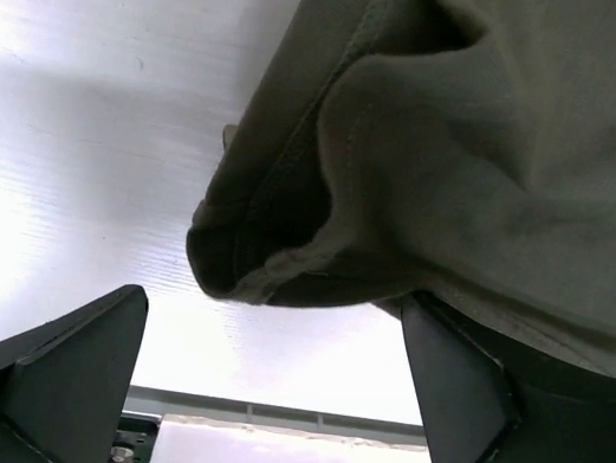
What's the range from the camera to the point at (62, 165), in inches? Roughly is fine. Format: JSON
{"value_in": 6}
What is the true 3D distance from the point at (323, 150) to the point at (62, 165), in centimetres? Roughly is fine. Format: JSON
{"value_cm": 9}
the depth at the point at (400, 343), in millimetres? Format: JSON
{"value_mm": 240}
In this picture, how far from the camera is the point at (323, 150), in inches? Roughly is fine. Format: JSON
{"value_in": 5}
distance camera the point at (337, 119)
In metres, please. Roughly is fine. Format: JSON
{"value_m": 0.12}
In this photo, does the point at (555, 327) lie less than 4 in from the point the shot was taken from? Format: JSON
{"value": false}
